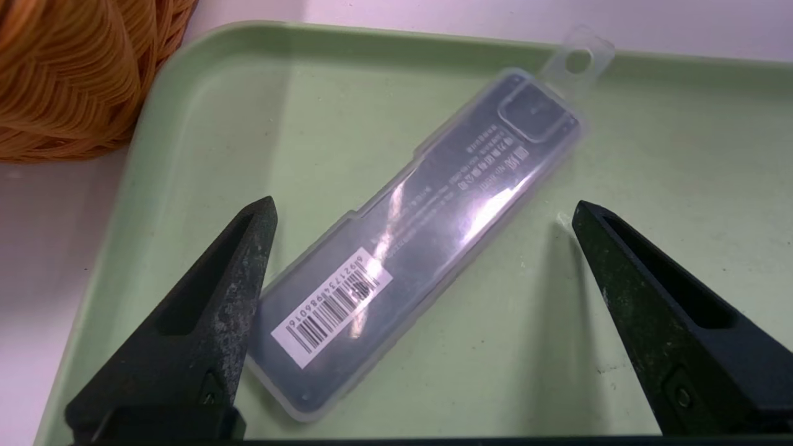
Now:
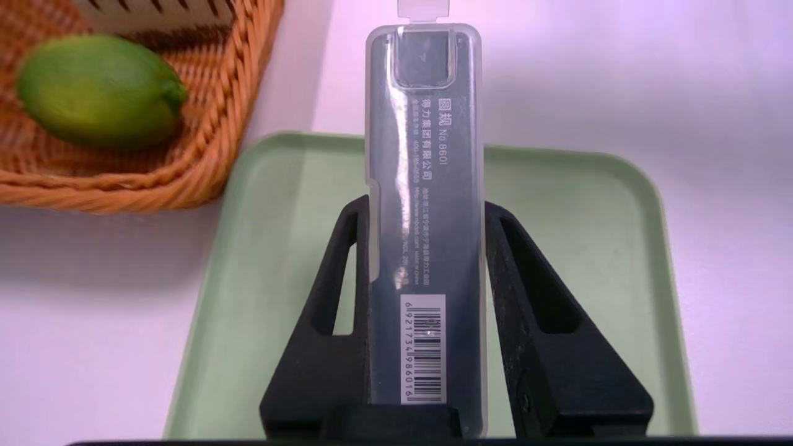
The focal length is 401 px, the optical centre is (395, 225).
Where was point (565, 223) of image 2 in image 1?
[759, 195]
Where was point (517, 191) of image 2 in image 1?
[669, 138]
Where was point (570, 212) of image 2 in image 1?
[765, 174]
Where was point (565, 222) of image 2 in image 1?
[759, 193]
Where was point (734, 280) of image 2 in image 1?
out of view
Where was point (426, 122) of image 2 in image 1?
moved
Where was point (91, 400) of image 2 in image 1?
out of view
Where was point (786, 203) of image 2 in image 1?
out of view
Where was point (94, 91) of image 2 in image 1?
out of view
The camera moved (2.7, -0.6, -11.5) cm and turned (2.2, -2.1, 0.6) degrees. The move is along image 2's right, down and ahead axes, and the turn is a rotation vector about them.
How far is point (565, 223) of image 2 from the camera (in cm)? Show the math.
Same point in image 1: (759, 195)
Lens distortion: small
With the camera's turn undone = (759, 195) rotated by (-2.2, 2.1, -0.6) degrees = (786, 206)
Parallax in x = 786 - 565 = 221 px
Pixels from centre = 786 - 395 = 391 px
Depth = (focal length * move right - pixels from centre * move ahead) / parallax = (401 * 2.7 - 391 * (-11.5)) / 221 = (1082.7 - (-4496.5)) / 221 = 5579.2 / 221 = 25.2 cm
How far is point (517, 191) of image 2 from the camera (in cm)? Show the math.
Same point in image 1: (669, 138)
Lens distortion: small
With the camera's turn undone = (669, 138) rotated by (-2.2, 2.1, -0.6) degrees = (688, 149)
Parallax in x = 688 - 517 = 171 px
Pixels from centre = 688 - 395 = 293 px
Depth = (focal length * move right - pixels from centre * move ahead) / parallax = (401 * 2.7 - 293 * (-11.5)) / 171 = (1082.7 - (-3369.5)) / 171 = 4452.2 / 171 = 26.0 cm
